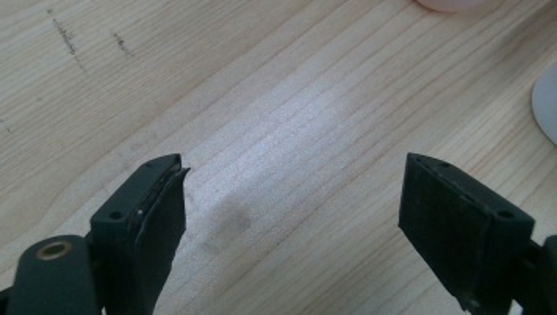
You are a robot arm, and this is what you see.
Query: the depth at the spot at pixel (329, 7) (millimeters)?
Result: 159 mm
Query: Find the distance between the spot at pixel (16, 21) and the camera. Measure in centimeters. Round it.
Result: 16 cm
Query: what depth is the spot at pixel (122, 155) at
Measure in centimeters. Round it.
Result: 14 cm
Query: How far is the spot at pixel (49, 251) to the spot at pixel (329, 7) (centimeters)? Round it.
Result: 15 cm
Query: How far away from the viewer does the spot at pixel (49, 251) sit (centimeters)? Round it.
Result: 6 cm
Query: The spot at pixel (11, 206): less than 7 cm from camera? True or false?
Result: false
